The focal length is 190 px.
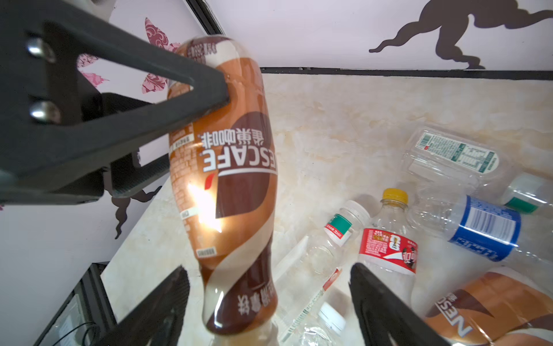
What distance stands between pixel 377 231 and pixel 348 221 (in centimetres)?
4.1

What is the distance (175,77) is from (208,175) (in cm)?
4.5

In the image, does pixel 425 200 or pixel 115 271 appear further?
pixel 115 271

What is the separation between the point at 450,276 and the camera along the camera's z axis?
235 millimetres

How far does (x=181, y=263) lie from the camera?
1.363ft

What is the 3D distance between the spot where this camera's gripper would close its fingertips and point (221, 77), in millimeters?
93

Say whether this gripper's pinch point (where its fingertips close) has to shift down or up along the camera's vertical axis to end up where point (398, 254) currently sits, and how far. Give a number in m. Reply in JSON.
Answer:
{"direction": "down", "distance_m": 0.045}

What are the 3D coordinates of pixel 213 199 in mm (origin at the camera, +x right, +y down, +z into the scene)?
(-26, 15, 90)

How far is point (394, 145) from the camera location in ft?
1.10

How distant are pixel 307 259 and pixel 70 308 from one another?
630 mm

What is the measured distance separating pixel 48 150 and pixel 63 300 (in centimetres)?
76.6

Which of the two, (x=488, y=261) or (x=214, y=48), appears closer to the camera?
(x=214, y=48)

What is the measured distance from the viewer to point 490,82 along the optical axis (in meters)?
0.32

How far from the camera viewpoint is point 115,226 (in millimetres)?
574

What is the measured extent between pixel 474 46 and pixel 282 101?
37.1 cm

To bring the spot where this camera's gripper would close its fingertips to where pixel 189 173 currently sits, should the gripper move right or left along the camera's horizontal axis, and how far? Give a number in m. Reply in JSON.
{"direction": "left", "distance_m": 0.037}

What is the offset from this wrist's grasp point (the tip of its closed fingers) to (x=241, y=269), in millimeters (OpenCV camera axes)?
(-11, -5, -5)

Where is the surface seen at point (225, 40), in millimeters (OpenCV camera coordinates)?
(-24, -64, 106)

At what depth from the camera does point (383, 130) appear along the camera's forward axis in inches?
14.14

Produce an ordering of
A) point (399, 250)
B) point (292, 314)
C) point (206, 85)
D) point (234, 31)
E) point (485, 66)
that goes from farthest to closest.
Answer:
point (234, 31) → point (485, 66) → point (292, 314) → point (399, 250) → point (206, 85)

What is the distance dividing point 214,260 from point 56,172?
65 millimetres

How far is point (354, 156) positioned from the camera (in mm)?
360

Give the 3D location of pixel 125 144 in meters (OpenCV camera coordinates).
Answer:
(-0.054, -0.007, 0.073)

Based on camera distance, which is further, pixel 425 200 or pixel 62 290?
pixel 62 290

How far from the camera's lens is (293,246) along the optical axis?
0.33m

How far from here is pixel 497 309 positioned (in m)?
0.17

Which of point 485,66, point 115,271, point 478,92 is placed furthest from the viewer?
point 115,271
